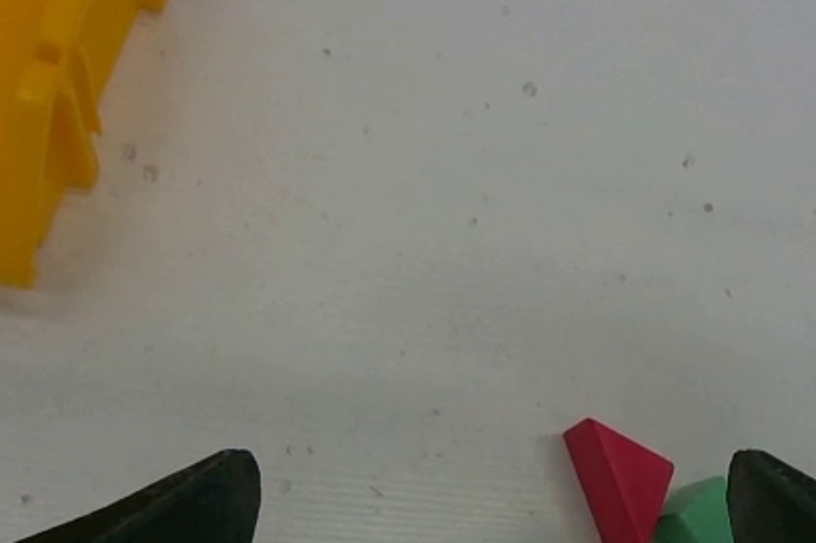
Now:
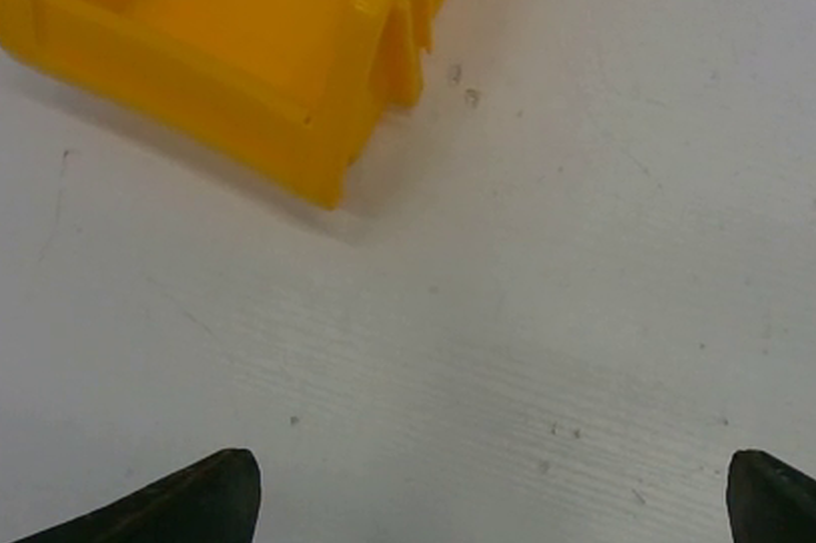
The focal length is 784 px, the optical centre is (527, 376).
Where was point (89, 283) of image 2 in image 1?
out of view
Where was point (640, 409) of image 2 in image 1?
[362, 417]
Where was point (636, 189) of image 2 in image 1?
[319, 233]
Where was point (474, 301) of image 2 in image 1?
[189, 353]
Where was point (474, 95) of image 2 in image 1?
[151, 170]
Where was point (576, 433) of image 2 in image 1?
[309, 449]
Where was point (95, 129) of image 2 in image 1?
out of view
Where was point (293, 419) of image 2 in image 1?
[24, 497]
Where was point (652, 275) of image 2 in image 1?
[348, 302]
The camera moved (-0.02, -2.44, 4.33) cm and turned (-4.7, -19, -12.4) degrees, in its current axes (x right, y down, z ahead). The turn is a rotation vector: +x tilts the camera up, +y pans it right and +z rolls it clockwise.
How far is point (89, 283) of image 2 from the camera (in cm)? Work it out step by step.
Match in image 1: out of view, so can't triangulate
Depth: about 26.4 cm
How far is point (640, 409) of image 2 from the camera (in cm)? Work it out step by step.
Match in image 1: (362, 417)
Lens distortion: small
Corrected for the turn = (362, 417) rotated by (4.7, 19, 12.4) degrees = (625, 345)
Disparity in y = 345 - 409 = -64 px
Pixels from centre = 345 - 376 = -31 px
Depth = (focal length * move down - pixels from centre * move ahead) / disparity = (784 * (-2.44) - (-31) * 4.33) / (-64) = (-1912.96 - (-134.23)) / (-64) = -1778.73 / (-64) = 27.8 cm
